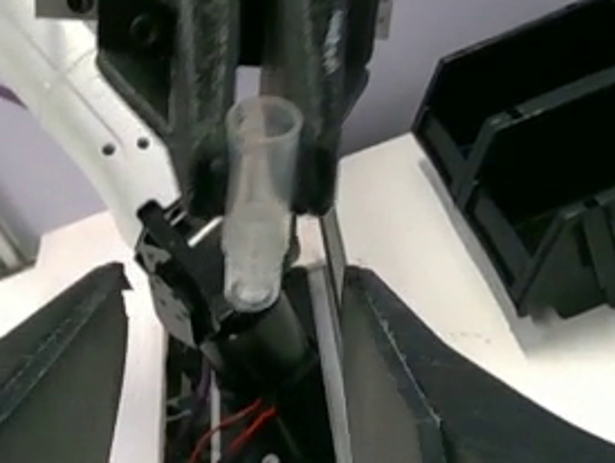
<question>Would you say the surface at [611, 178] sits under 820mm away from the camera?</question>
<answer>Yep.</answer>
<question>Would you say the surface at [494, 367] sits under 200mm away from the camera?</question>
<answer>Nope.</answer>
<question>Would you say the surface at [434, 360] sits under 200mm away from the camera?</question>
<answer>Yep.</answer>
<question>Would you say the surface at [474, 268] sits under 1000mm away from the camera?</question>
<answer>Yep.</answer>
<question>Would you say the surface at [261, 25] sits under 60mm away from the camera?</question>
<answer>Nope.</answer>
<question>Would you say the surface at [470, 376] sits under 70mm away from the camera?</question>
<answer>Nope.</answer>
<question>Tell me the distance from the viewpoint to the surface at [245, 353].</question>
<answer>528mm.</answer>
